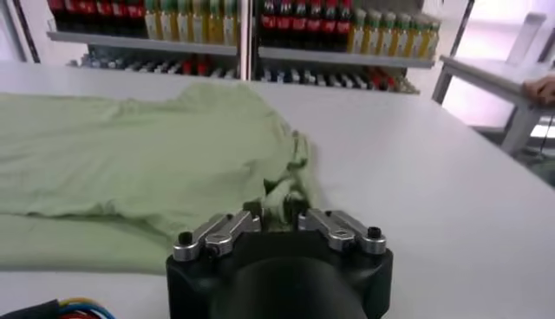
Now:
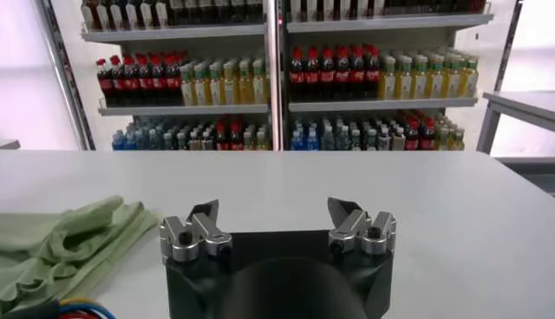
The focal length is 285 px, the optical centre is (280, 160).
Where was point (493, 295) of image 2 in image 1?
[413, 190]
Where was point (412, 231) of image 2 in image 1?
[360, 149]
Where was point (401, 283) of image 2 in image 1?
[346, 180]
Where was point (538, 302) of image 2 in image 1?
[442, 194]
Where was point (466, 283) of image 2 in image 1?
[395, 183]
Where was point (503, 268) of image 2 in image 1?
[424, 175]
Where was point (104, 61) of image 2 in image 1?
out of view
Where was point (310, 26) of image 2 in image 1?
out of view
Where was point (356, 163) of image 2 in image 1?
[320, 98]
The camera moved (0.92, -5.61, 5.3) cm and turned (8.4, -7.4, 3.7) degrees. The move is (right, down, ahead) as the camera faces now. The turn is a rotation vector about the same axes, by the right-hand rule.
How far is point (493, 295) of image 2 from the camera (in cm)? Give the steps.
In image 1: (413, 190)
Lens distortion: small
With the camera's turn undone = (413, 190) rotated by (-8.4, 7.4, -3.7) degrees = (469, 226)
Disparity in y = 226 − 295 = -69 px
Pixels from centre = 226 − 160 = 66 px
Depth = (focal length × move down − pixels from centre × move ahead) / disparity = (285 × (-5.61) − 66 × 5.3) / (-69) = (-1598.85 − 349.8) / (-69) = -1948.65 / (-69) = 28.2 cm
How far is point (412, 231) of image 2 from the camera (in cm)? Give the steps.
In image 1: (360, 149)
Lens distortion: small
With the camera's turn undone = (360, 149) rotated by (-8.4, 7.4, -3.7) degrees = (402, 185)
Disparity in y = 185 − 231 = -46 px
Pixels from centre = 185 − 160 = 25 px
Depth = (focal length × move down − pixels from centre × move ahead) / disparity = (285 × (-5.61) − 25 × 5.3) / (-46) = (-1598.85 − 132.5) / (-46) = -1731.35 / (-46) = 37.6 cm
